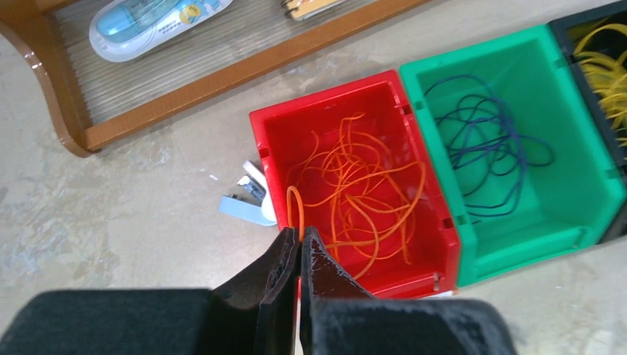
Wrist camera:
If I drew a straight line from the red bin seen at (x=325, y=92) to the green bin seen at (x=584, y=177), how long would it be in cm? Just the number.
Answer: 20.7
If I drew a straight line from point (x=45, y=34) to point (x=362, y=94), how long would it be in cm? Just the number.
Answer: 32.9
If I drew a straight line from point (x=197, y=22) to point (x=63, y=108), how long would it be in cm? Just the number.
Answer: 15.2
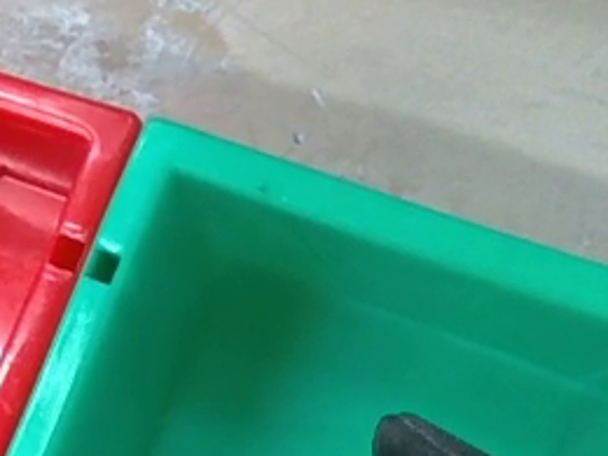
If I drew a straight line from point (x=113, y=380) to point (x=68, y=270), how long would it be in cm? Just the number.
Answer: 2.9
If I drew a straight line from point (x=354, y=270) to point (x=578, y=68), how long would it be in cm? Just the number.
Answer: 9.8
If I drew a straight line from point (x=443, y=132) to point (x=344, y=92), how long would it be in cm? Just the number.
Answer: 3.0
